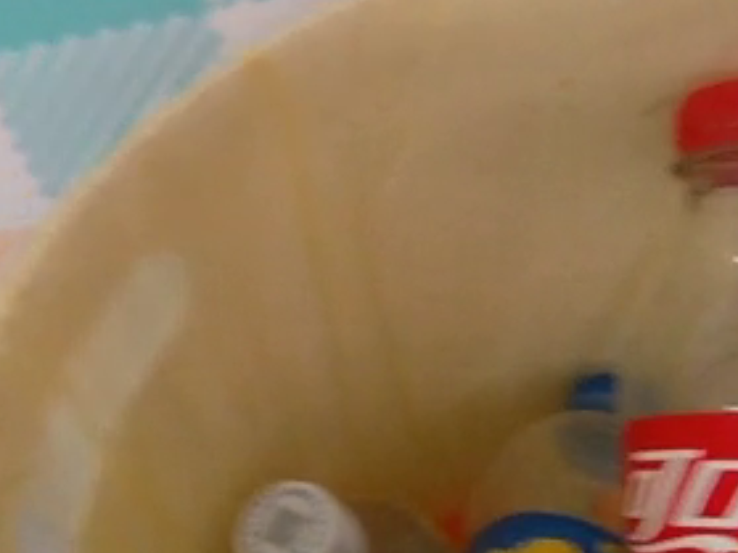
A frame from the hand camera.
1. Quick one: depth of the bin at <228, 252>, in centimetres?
Estimated at 26.3 cm.
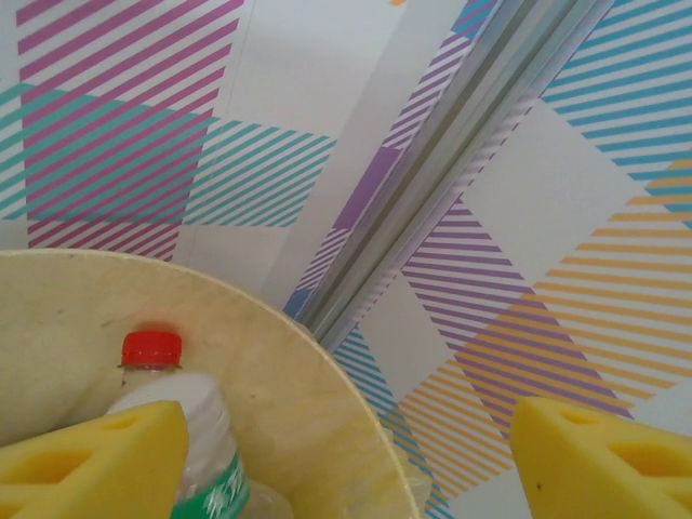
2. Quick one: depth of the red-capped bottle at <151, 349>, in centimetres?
Estimated at 22.8 cm.
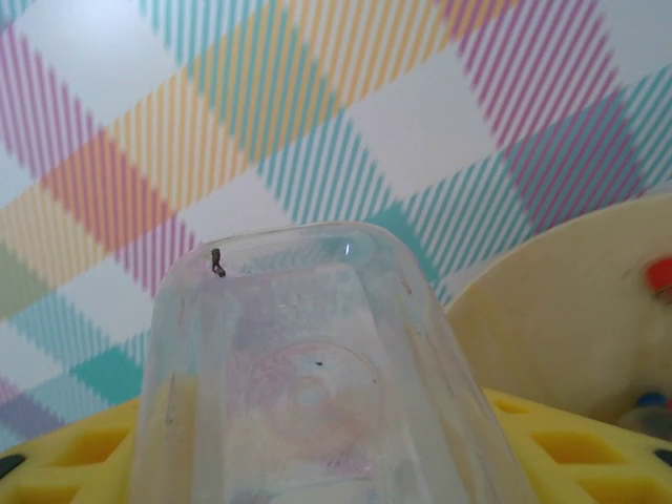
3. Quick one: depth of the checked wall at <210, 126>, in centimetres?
Estimated at 32.3 cm.
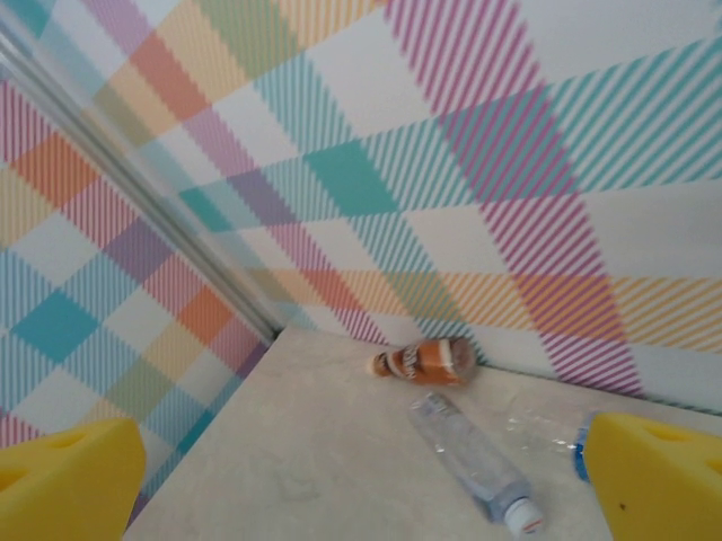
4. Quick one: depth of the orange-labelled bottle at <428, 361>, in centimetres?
Estimated at 55.5 cm.
